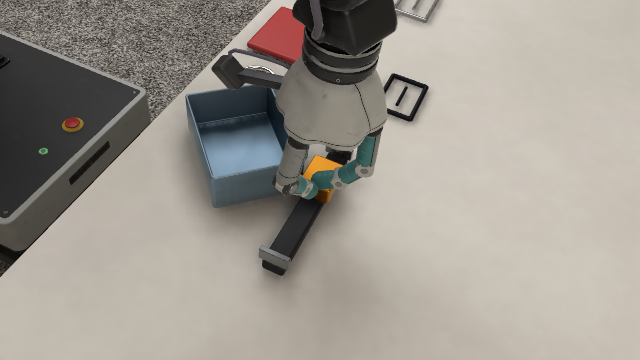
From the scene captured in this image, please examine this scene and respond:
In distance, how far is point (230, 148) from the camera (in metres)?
0.650

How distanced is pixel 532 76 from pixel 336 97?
48.6 centimetres

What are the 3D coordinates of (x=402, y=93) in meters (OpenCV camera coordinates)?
(0.109, -0.114, 0.741)

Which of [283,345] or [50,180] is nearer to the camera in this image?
[283,345]

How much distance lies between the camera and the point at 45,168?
48.65 inches

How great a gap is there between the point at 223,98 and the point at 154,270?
21.9 centimetres

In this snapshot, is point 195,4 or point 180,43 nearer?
point 180,43

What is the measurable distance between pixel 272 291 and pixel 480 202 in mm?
263

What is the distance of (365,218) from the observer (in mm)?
609

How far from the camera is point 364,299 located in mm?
545

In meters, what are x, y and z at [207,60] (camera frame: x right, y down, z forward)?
(-0.385, -0.409, 1.922)

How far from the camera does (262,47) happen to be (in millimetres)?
767

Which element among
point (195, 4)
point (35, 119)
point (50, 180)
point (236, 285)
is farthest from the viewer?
point (195, 4)

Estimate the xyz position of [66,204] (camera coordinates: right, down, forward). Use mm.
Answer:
(-582, 56, 1290)

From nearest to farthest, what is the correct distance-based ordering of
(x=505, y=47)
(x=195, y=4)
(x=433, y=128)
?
(x=433, y=128), (x=505, y=47), (x=195, y=4)

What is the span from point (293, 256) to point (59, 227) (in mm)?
235

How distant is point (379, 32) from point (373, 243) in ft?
0.839

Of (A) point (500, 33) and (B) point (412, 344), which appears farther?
(A) point (500, 33)

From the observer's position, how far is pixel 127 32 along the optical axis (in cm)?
197.4

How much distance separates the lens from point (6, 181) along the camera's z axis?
120.2cm

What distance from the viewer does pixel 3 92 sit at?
53.99 inches

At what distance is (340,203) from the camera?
61.9cm

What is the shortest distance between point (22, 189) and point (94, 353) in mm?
844
